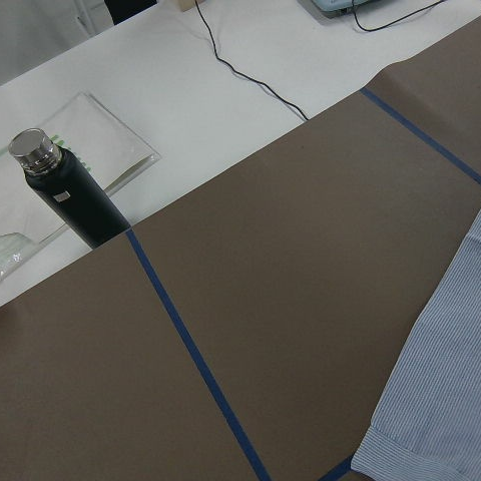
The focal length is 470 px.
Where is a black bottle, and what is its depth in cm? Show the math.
Position in the image: (55, 174)
Opposite edges: (49, 205), (85, 169)
Apparent size = √((85 − 49)² + (205 − 169)²) = 51 px
Actual size ≈ 6.7 cm
Depth = focal length × actual size ÷ apparent size = 470 × 6.7 ÷ 51 = 61.7 cm
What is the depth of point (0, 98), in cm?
103.4
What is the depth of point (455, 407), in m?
0.446
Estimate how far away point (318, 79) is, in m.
0.886
